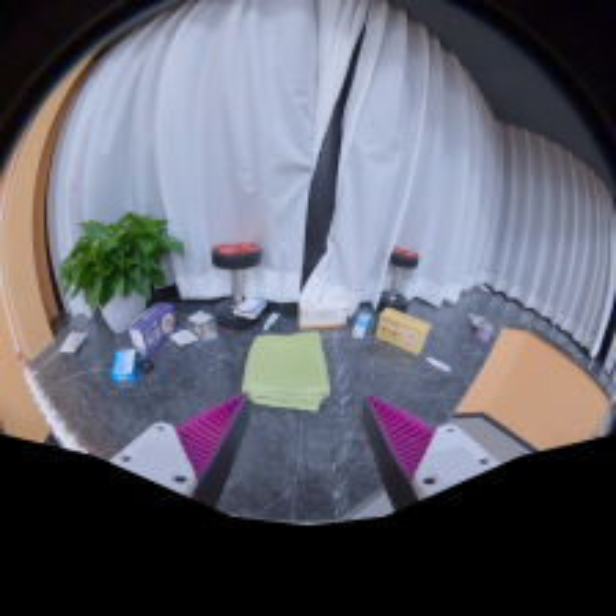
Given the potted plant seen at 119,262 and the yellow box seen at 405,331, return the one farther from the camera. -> yellow box
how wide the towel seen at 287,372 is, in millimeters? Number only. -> 192
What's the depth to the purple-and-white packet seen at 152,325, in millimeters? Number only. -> 602
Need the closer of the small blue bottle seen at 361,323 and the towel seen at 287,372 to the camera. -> towel
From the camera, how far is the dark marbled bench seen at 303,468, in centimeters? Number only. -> 37.9
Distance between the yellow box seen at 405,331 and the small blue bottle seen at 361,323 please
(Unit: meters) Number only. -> 0.158
